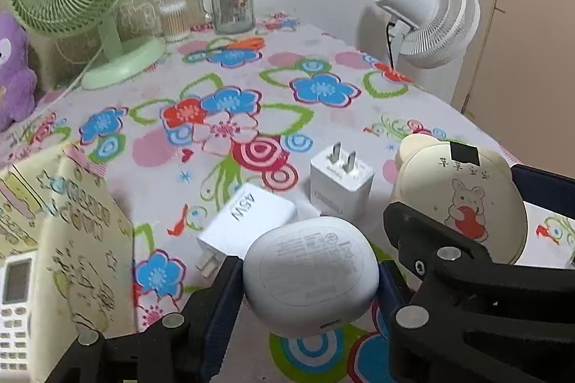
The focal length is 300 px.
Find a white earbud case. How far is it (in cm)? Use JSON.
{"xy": [309, 275], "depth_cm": 10.3}
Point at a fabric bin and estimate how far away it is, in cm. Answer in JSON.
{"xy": [76, 216], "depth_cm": 12.3}
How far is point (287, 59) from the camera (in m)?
0.402
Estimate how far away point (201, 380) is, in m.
0.061
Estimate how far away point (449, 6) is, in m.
0.576
